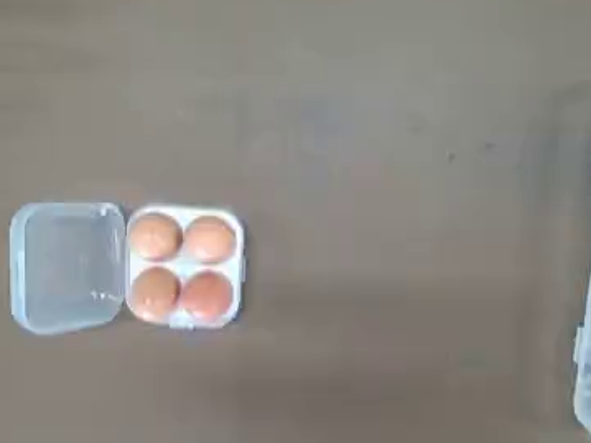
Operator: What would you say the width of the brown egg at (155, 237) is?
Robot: The real width of the brown egg at (155, 237) is roughly 4.2 cm.
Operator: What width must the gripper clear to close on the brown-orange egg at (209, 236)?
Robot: Edge to edge, the brown-orange egg at (209, 236) spans 4.3 cm.
